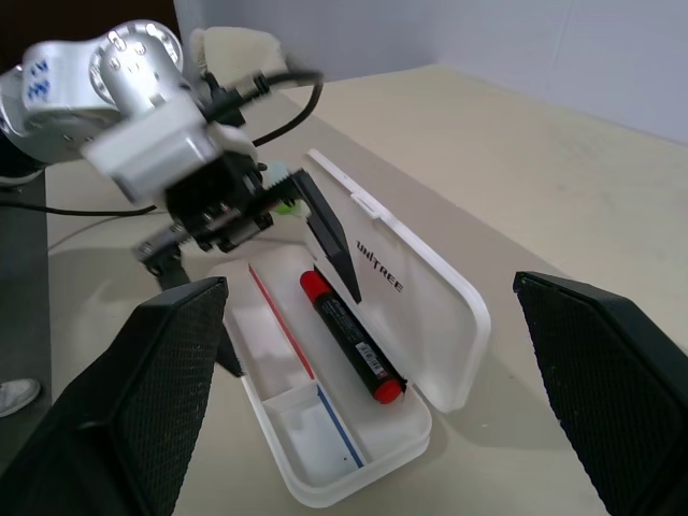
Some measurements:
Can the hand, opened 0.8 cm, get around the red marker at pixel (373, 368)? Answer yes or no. no
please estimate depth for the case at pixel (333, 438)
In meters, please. approximately 0.237 m
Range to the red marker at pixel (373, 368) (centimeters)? approximately 24.9 cm
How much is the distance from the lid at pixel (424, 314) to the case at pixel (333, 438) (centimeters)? approximately 8.6 cm
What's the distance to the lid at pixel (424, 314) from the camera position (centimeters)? approximately 23.0 cm
